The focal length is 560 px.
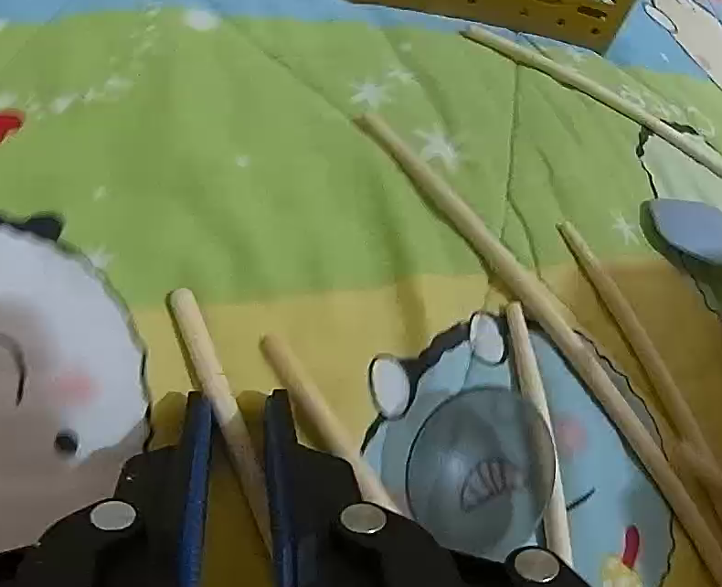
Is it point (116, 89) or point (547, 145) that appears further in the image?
point (547, 145)

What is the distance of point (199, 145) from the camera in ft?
0.504

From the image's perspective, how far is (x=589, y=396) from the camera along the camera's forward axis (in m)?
0.149

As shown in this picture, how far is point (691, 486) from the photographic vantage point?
14.5 centimetres

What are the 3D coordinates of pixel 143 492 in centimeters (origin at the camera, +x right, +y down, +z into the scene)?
(-3.3, 3.2, 8.1)

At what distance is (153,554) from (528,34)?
0.263 m

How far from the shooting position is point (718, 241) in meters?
0.194

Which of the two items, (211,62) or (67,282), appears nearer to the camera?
(67,282)

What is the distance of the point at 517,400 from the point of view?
0.136 meters

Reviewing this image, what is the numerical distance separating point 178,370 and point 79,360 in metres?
0.023

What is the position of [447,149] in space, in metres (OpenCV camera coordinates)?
(0.029, -0.046, 0.180)

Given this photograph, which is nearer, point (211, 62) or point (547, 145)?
point (211, 62)

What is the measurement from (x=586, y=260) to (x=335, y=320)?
86 millimetres

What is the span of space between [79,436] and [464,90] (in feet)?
0.565

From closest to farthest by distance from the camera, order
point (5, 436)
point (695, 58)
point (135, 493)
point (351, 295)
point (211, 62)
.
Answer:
1. point (135, 493)
2. point (5, 436)
3. point (351, 295)
4. point (211, 62)
5. point (695, 58)

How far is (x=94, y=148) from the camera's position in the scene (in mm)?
144

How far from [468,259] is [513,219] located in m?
0.025

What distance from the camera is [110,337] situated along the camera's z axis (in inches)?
4.76

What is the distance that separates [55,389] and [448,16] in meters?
0.220

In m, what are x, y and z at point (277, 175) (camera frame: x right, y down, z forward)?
(-0.023, -0.033, 0.156)

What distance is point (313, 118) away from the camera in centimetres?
17.1

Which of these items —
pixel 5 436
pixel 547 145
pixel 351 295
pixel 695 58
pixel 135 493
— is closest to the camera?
pixel 135 493

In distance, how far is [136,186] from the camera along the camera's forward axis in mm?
142
